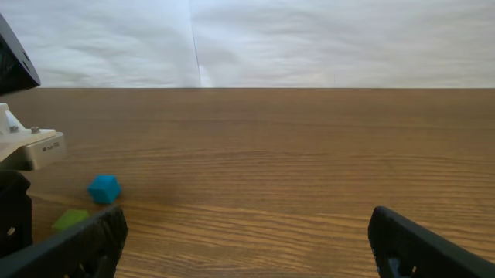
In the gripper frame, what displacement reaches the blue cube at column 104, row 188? 7.5 inches left / 5.4 inches down / 7.3 inches forward.
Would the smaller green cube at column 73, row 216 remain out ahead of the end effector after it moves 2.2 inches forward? Yes.
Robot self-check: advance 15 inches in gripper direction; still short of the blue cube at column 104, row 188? No.
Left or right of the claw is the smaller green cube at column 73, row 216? Left.
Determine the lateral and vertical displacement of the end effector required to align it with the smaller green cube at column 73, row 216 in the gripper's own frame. 7.9 inches left / 5.5 inches down.
